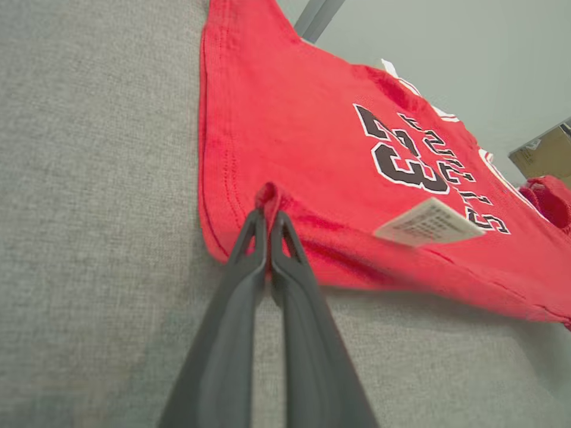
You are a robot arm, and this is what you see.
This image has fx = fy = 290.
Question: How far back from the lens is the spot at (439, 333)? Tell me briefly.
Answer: It's about 7.7 inches away.

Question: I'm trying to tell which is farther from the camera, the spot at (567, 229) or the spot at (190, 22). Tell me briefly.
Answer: That would be the spot at (567, 229).

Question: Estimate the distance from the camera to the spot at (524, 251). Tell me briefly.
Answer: 11.4 inches or so.

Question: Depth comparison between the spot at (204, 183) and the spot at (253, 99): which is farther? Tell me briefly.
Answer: My answer is the spot at (253, 99).

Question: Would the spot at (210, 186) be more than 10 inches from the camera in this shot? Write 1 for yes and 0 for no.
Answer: 0

